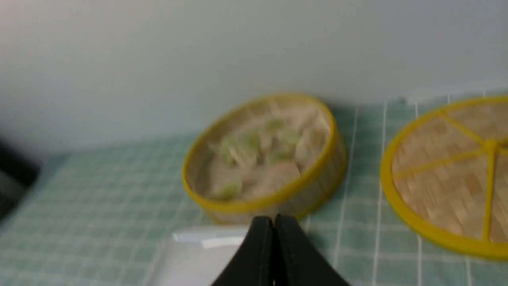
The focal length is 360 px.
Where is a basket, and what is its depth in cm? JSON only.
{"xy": [299, 198], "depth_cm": 48.4}
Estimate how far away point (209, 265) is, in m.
0.510
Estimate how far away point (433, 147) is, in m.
0.475
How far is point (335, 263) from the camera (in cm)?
44.2
